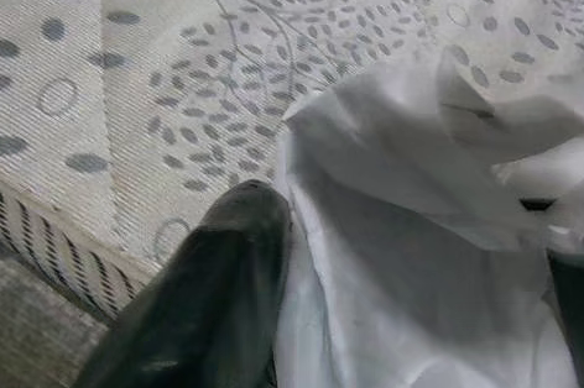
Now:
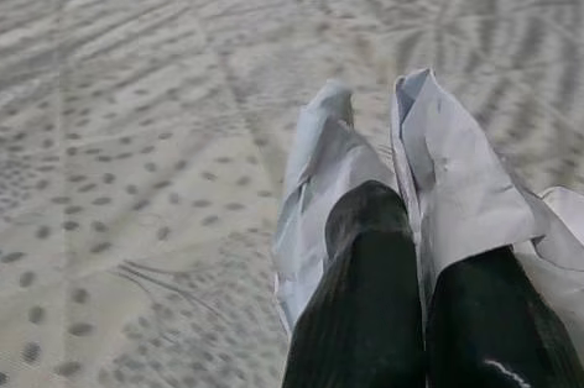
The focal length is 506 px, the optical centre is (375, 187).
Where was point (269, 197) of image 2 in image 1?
out of view
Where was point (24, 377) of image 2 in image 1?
[44, 56]
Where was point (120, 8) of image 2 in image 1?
out of view
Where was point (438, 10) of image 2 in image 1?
out of view
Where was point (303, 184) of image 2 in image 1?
moved
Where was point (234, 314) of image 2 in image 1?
[334, 49]
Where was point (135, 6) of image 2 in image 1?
out of view
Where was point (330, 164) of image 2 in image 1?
out of view
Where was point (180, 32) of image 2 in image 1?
out of view
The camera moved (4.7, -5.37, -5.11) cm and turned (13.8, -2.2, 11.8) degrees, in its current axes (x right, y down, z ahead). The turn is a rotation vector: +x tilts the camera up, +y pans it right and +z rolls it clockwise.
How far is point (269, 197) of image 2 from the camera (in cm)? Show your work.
Match in image 1: out of view, so can't triangulate
Depth by eye: about 26.0 cm
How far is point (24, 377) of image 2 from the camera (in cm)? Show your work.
Match in image 1: (44, 56)
Lens distortion: small
Without the rotation = (44, 56) rotated by (-13.8, 2.2, -11.8) degrees = (69, 246)
Shift in y = 246 - 377 = -131 px
Pixels from centre = 246 - 187 = 59 px
Depth = (focal length * move down - pixels from centre * move ahead) / shift = (506 * (-5.37) - 59 * (-5.11)) / (-131) = (-2717.22 - (-301.49)) / (-131) = -2415.73 / (-131) = 18.4 cm
